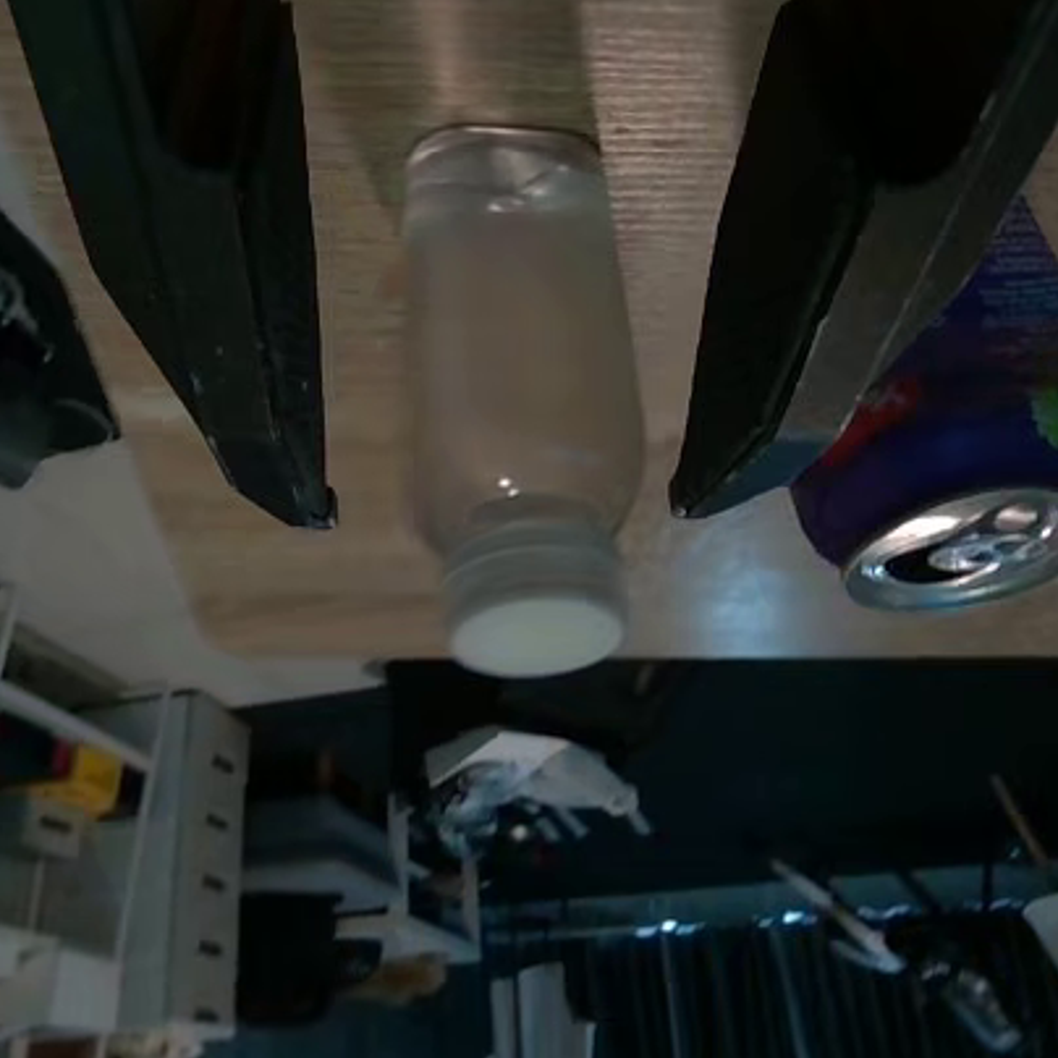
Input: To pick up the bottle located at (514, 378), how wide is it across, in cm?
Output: Just about 4.1 cm.
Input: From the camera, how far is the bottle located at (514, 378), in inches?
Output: It's roughly 6.6 in from the lens.
